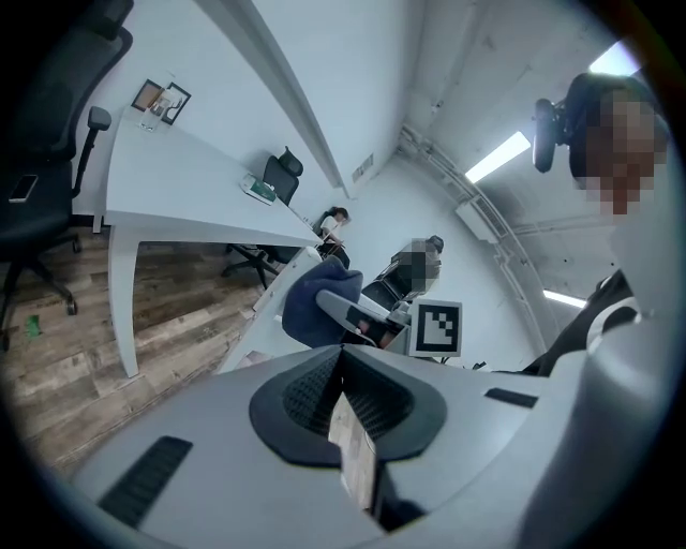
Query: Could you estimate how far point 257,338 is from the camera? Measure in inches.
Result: About 10.5 inches.
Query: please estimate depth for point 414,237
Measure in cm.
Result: About 309.4 centimeters.
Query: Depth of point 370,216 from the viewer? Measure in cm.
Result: About 323.2 centimeters.
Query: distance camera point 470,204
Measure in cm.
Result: About 225.7 centimeters.
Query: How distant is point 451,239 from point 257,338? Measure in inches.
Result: About 145.8 inches.
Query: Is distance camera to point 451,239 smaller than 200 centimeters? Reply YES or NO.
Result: NO.
